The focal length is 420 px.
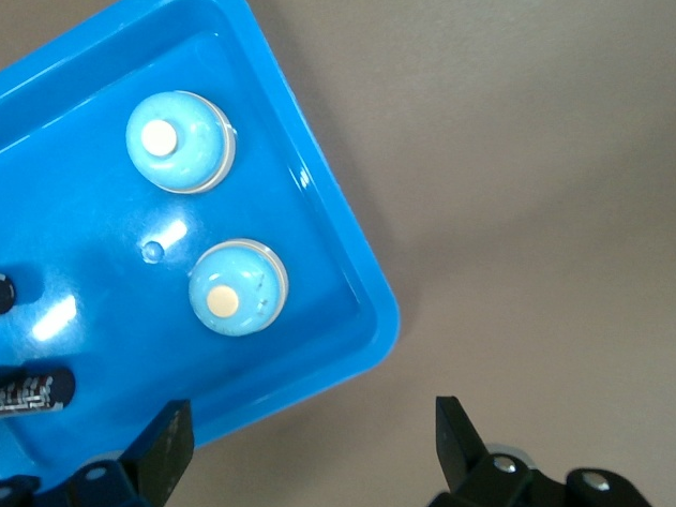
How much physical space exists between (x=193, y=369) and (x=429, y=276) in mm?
183

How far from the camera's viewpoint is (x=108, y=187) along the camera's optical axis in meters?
0.28

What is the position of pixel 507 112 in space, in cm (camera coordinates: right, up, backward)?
(11.1, 9.3, -27.0)

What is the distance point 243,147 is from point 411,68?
0.400 ft

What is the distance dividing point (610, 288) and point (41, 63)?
1.282 ft

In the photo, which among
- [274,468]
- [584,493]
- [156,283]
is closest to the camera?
[584,493]

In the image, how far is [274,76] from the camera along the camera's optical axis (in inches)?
9.51

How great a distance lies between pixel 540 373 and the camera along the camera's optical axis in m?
0.30

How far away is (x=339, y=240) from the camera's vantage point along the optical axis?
25.9 centimetres

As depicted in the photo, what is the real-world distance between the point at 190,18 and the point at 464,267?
0.24m

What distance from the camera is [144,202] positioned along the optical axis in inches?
11.20

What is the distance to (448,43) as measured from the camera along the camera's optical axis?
265 millimetres

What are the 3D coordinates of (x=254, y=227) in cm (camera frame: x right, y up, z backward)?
(-5.7, 1.8, -28.6)

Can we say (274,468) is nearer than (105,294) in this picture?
No

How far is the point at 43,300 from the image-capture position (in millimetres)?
297

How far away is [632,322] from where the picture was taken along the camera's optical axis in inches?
11.38

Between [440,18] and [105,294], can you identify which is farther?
[105,294]

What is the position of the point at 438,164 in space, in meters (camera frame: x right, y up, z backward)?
(0.067, 0.060, -0.277)

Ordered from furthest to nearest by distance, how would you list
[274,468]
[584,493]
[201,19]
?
[274,468] → [201,19] → [584,493]

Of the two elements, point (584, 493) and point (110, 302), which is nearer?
point (584, 493)

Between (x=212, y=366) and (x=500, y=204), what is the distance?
23.4cm

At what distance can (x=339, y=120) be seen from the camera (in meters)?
0.28

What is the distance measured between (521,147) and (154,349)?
0.29 m
